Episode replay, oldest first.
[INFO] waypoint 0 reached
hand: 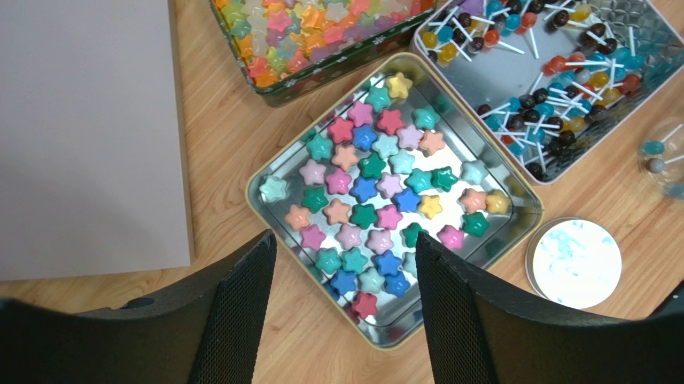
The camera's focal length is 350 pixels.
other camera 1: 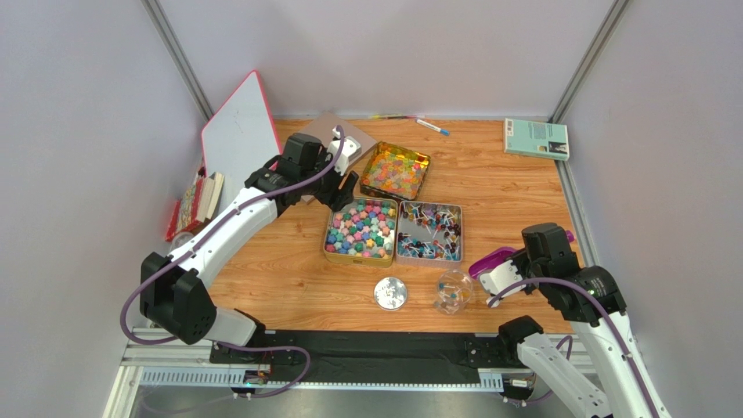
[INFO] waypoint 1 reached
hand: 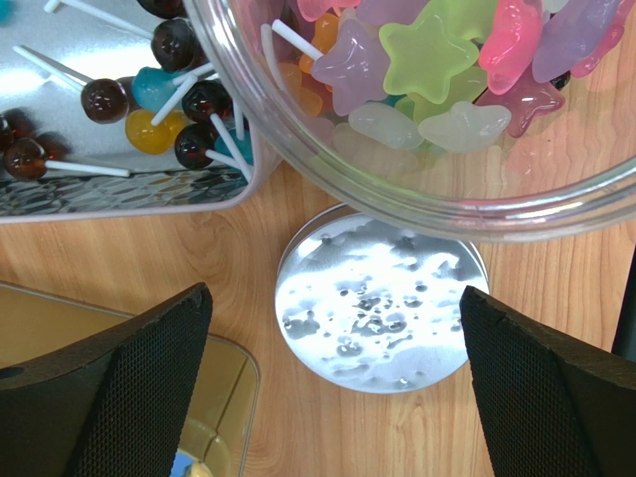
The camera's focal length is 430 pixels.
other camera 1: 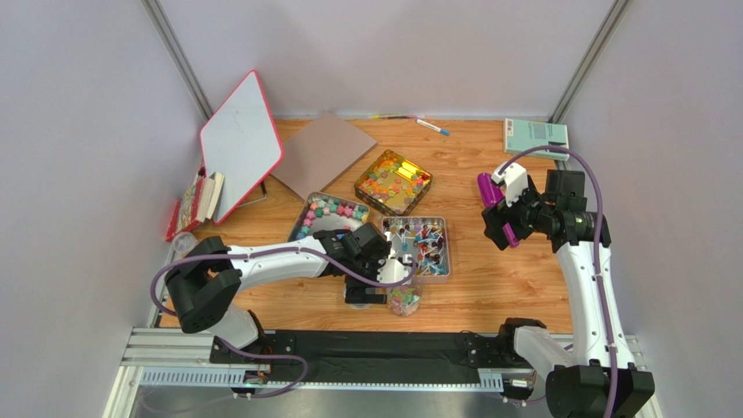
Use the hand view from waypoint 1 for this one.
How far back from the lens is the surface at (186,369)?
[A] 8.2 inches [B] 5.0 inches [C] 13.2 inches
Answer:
B
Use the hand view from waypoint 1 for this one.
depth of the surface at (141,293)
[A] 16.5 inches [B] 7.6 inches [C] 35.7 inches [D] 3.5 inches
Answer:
B
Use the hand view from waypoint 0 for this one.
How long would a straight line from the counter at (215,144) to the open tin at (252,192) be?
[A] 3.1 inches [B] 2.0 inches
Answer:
A
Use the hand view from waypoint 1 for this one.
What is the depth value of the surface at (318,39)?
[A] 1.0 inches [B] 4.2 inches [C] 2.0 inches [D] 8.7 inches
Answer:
B
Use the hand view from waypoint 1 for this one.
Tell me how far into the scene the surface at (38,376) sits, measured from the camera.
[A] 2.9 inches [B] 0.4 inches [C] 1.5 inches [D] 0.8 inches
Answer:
A
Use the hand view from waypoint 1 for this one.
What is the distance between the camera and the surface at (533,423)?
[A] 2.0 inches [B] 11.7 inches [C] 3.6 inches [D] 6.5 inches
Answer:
C
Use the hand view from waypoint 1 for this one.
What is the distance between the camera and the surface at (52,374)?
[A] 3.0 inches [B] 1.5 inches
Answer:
A
